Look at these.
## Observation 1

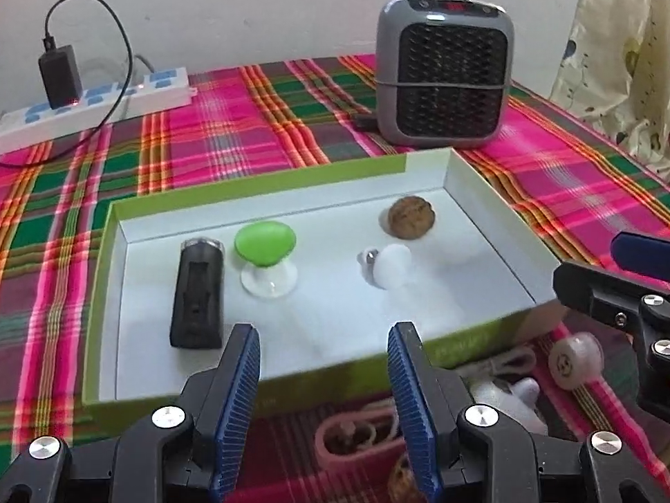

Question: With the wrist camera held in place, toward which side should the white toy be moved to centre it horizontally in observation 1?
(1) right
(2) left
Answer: (2) left

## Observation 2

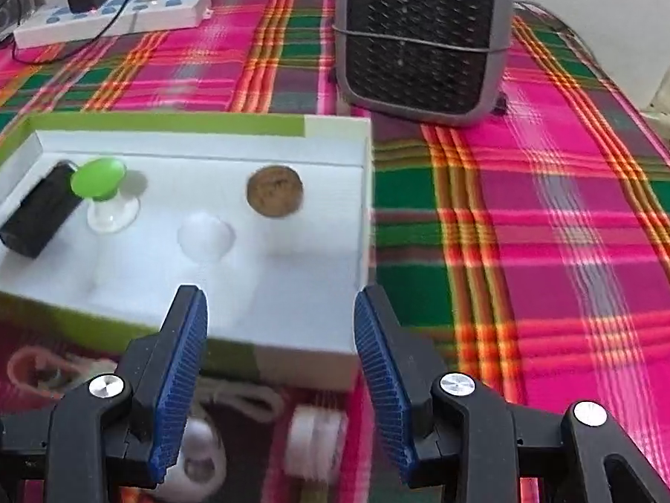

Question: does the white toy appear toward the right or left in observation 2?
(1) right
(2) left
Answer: (2) left

